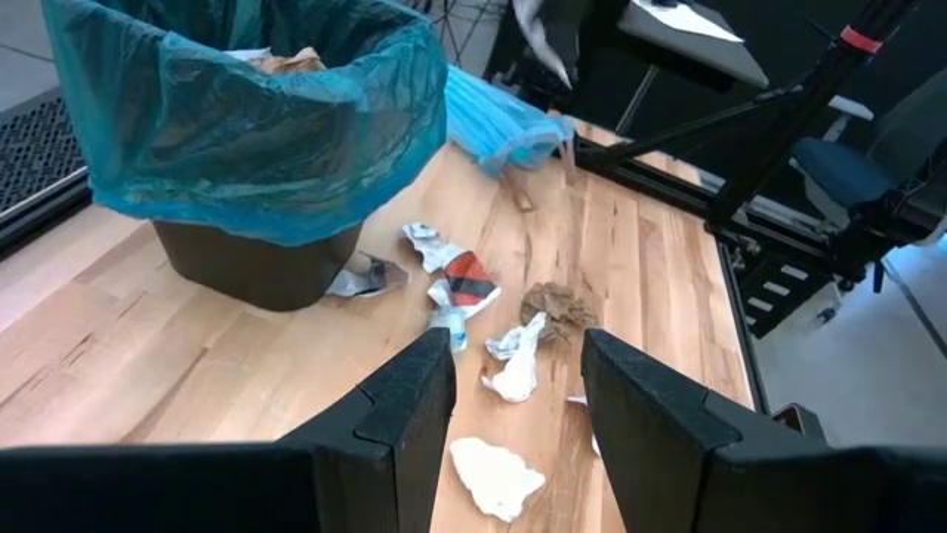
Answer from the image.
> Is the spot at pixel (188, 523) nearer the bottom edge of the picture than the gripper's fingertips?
Yes.
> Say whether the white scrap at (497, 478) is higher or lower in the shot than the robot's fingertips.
Lower.
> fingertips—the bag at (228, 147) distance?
9.7 in.
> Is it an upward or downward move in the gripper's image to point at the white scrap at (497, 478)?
Down.
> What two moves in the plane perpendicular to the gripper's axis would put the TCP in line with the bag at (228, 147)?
6.1 in to the left, 1.1 in up.
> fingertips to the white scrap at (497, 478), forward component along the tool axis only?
8.0 in.
